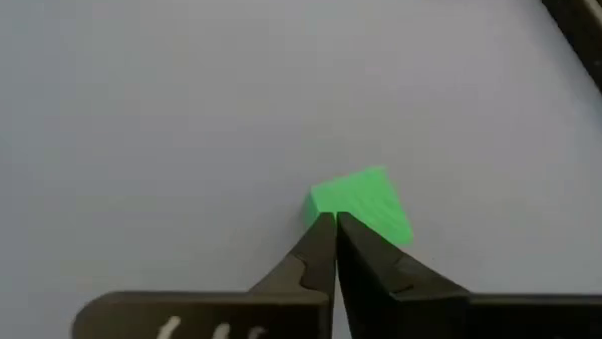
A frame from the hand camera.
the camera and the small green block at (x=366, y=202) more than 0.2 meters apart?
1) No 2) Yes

1) No

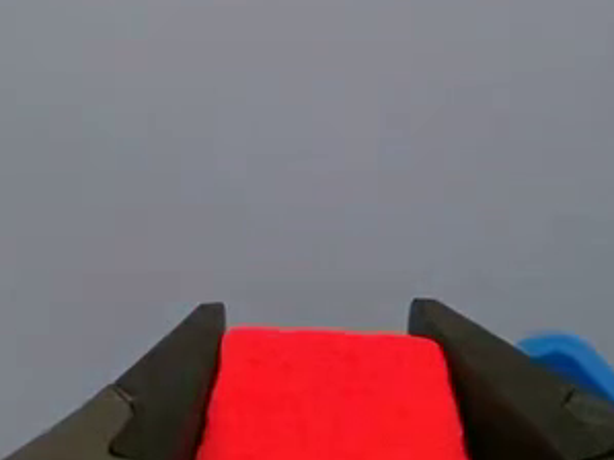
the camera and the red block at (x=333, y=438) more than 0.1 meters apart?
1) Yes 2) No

2) No

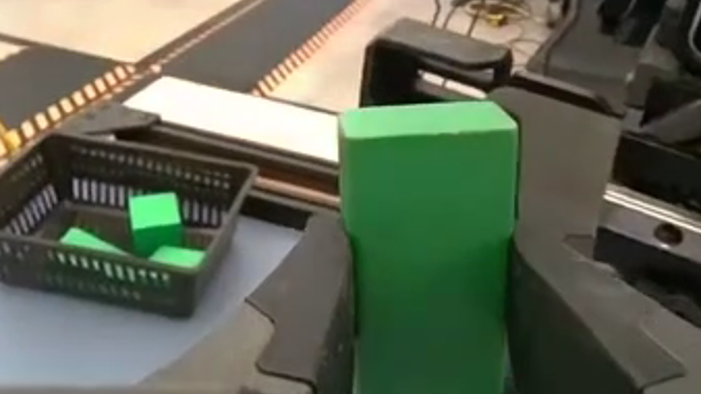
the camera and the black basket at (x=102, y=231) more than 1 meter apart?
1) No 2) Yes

1) No

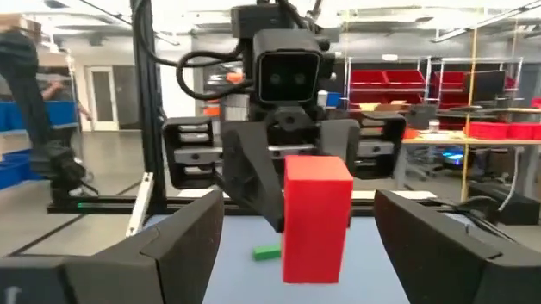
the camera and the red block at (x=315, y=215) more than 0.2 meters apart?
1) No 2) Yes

1) No

